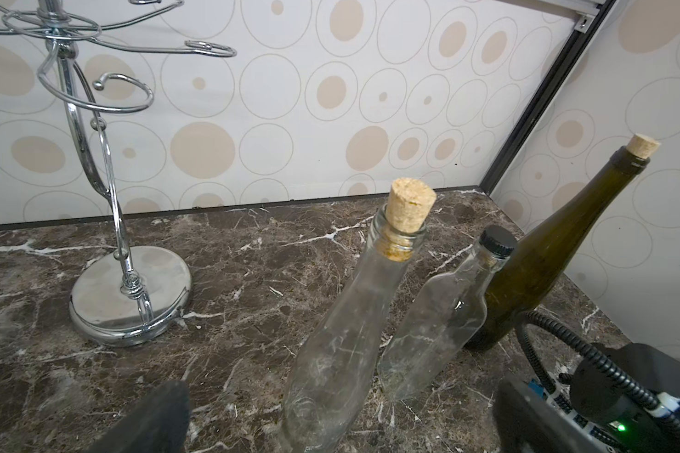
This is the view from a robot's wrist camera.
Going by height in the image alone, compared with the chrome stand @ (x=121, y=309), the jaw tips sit lower.
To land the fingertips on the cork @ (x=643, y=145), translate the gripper 29.1 cm right, 1.5 cm up and 23.3 cm forward.
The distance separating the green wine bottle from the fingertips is 37.9 cm.
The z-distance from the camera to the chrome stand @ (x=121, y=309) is 39.7 cm.
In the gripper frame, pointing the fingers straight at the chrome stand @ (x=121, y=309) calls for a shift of 28.1 cm left and 18.7 cm down.
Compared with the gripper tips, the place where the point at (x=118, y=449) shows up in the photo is lower.
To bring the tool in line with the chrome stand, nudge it left.
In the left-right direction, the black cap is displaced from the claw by 13.2 cm right.
